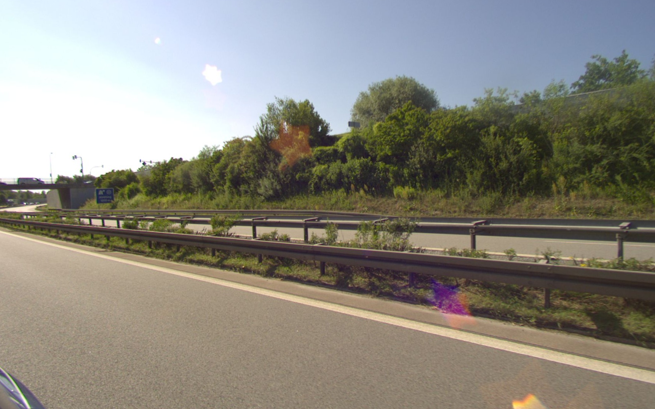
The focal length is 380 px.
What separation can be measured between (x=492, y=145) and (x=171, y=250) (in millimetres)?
18682

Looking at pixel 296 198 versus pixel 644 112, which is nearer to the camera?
pixel 644 112

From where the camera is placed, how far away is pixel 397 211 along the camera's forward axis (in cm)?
2504

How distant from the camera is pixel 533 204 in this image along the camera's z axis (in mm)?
20352

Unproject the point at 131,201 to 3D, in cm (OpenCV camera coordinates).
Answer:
(-3077, -44, 5896)

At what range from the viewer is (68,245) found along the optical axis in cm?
1700

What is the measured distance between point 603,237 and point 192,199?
44.8m

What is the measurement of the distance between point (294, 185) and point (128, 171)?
52.1m

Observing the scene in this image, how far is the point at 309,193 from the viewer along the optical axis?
106 ft

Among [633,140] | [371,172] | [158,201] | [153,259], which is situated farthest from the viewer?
[158,201]

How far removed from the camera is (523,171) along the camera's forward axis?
2150cm

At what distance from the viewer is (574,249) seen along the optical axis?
27.0 feet

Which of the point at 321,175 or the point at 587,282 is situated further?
the point at 321,175

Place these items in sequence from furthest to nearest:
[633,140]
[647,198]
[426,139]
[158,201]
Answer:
[158,201] → [426,139] → [633,140] → [647,198]

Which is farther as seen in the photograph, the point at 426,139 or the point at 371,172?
the point at 371,172

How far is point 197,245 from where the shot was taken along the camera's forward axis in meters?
9.95

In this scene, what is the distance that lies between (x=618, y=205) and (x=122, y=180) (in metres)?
73.0

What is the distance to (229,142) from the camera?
146 feet

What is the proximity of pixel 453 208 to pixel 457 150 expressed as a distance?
4672mm

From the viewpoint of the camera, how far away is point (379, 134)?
27979mm

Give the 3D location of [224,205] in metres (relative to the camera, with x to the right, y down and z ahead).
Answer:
(-10.59, 0.05, 38.68)

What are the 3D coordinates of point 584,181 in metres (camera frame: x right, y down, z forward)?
(13.09, -1.15, 19.56)

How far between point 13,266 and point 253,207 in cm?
2539
